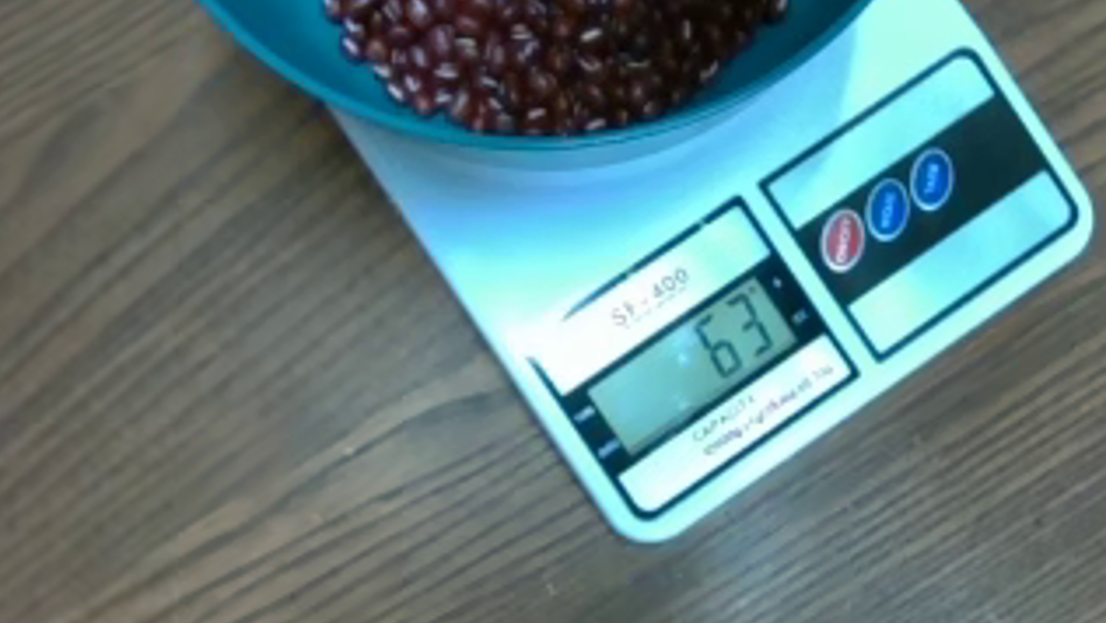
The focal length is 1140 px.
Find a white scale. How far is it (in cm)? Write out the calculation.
Position in the image: (715, 281)
Opposite edges: (491, 337), (969, 19)
Size in the image = √((969 − 491)² + (337 − 19)²) = 574 px
Actual size ≈ 15.0 cm
Depth = focal length × actual size / size in the image = 1140 × 15.0 / 574 = 29.8 cm
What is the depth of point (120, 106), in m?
0.31
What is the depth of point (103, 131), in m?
0.31
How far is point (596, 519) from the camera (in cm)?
30.1
